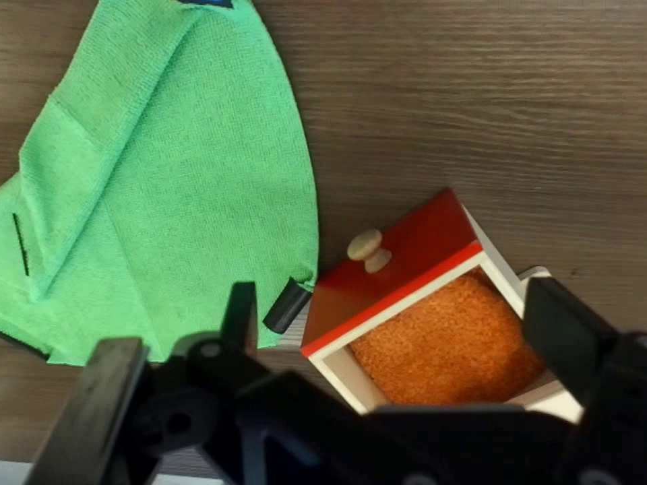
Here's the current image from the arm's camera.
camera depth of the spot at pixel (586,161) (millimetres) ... 308
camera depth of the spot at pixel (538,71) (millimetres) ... 286
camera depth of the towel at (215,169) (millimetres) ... 323
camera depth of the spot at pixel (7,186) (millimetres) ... 334
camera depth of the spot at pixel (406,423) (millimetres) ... 91
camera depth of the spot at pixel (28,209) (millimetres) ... 335
